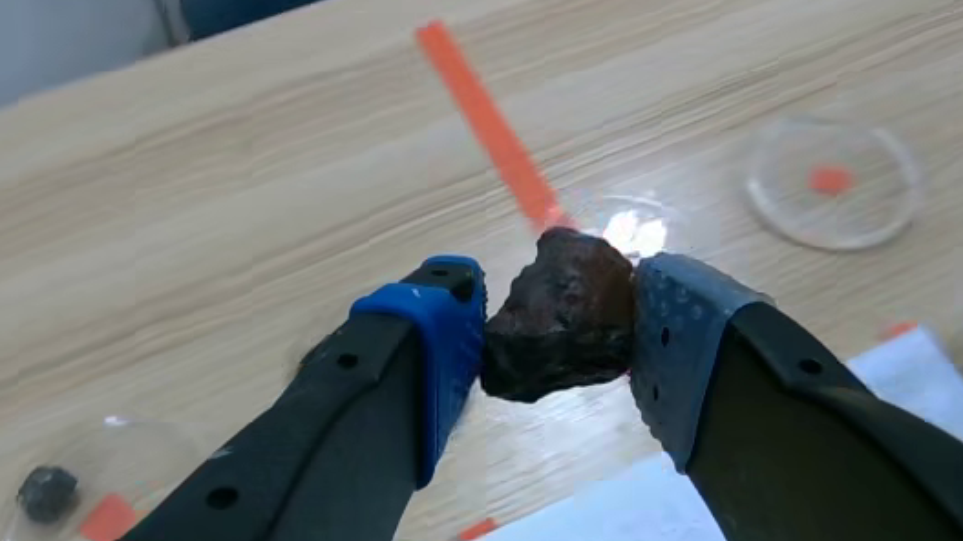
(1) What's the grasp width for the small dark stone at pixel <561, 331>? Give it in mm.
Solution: 26mm
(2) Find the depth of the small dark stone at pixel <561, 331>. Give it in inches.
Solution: 5in
